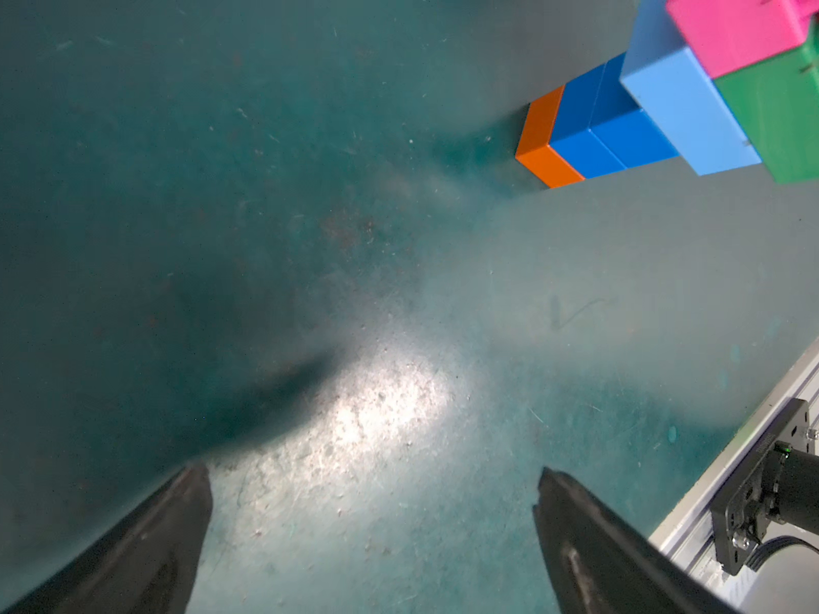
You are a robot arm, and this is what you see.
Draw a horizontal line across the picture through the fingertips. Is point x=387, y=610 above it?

No

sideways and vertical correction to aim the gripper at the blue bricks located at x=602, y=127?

Right by 0.089 meters, up by 0.083 meters

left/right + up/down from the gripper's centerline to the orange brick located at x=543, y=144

Right by 0.077 meters, up by 0.076 meters

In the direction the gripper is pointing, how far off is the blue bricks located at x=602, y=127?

Approximately 0.087 meters

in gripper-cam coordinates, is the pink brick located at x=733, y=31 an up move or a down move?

Up

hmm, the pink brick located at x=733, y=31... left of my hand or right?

Right

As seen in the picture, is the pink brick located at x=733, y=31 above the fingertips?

Yes

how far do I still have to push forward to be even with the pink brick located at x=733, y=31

Approximately 0.041 meters

